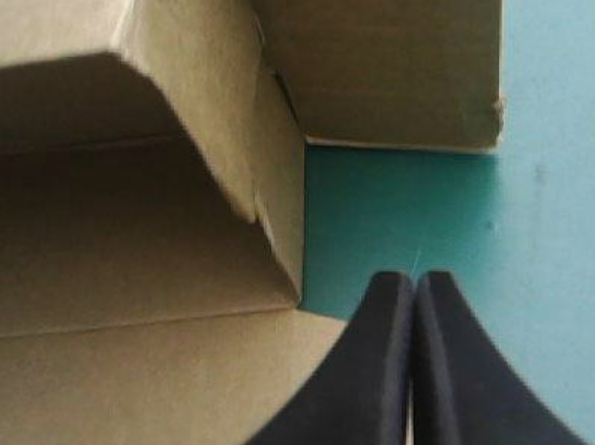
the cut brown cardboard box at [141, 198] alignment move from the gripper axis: 0.133 meters to the left, 0.090 meters down
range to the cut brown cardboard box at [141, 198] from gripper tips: 0.281 meters
